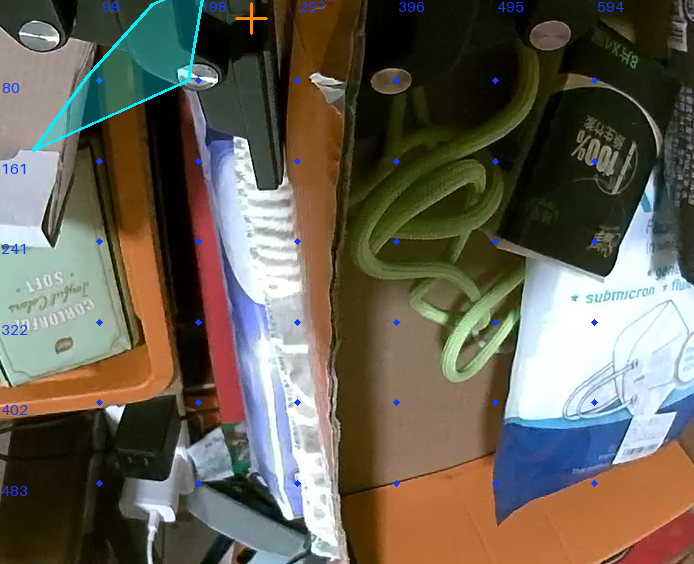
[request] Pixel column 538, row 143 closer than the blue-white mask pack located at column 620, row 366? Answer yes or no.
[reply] yes
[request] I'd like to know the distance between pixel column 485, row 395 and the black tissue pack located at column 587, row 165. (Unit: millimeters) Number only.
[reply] 156
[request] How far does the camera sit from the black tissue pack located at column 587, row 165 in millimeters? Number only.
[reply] 136
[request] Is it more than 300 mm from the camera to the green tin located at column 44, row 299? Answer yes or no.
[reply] no
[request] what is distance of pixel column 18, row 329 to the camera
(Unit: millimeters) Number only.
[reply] 223
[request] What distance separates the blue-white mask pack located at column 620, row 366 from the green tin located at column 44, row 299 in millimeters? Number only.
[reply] 274
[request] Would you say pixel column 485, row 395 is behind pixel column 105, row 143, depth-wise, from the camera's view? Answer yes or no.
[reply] yes
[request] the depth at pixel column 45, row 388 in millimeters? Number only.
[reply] 259
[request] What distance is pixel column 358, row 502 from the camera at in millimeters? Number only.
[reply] 269
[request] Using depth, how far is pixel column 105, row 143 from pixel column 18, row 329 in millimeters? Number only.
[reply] 105
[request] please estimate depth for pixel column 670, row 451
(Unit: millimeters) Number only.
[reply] 278
